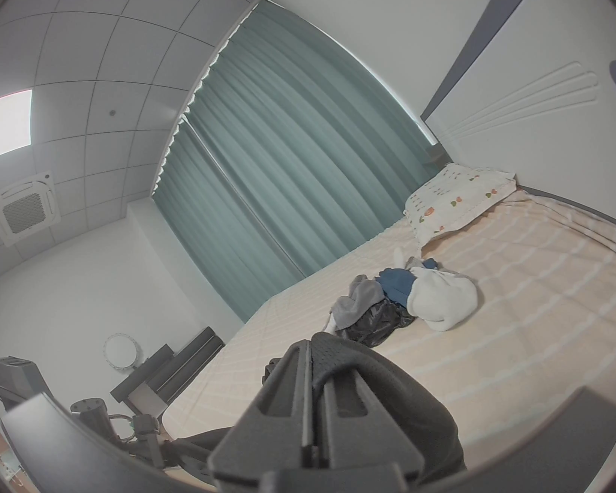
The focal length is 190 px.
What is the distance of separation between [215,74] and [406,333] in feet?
8.971

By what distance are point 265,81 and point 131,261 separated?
3146mm

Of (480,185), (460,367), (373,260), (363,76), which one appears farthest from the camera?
(363,76)

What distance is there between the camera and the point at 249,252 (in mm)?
2355

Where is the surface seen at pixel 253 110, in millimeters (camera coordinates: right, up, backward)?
(-540, 1333, -1625)

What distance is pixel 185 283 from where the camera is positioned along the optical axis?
2652 mm

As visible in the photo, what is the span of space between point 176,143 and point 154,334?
271.2 centimetres

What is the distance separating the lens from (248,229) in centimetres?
221.7

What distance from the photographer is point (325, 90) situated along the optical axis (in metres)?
1.345

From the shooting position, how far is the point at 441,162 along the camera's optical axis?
107.0cm

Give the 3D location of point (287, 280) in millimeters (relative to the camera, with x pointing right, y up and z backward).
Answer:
(-250, -403, -2298)

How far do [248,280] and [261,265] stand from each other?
0.390m

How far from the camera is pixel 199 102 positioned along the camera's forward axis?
1.787m

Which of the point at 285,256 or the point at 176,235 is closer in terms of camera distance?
the point at 285,256

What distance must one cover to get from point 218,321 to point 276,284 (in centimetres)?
127.1

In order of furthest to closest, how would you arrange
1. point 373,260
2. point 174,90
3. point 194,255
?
point 194,255 > point 174,90 > point 373,260

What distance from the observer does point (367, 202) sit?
1.610 meters

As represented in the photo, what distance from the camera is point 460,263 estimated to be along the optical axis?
459 mm

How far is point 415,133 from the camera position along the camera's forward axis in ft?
4.112

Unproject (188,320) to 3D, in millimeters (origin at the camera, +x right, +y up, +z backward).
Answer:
(-1870, -1173, -2662)

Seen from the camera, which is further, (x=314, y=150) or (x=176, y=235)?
(x=176, y=235)

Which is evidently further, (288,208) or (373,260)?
(288,208)

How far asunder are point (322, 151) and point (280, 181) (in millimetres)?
503
